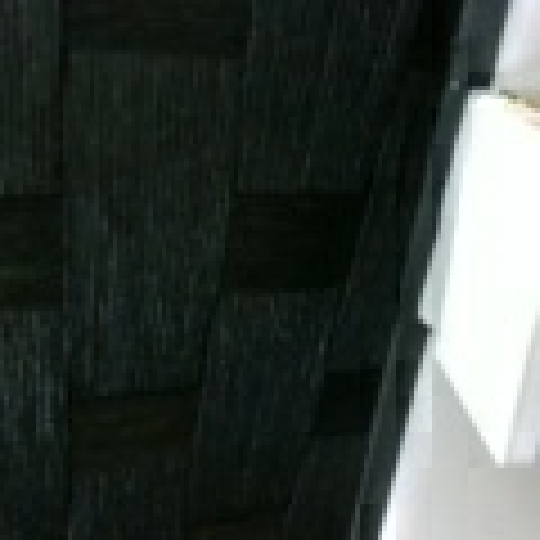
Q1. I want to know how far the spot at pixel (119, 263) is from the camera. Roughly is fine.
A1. About 0.16 metres

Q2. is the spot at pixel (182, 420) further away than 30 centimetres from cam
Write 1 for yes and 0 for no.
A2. 0

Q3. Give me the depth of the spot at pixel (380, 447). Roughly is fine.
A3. About 0.15 metres

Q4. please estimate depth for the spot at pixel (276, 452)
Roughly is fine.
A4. About 0.22 metres

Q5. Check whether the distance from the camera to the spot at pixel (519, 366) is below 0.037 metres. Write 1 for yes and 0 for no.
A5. 0

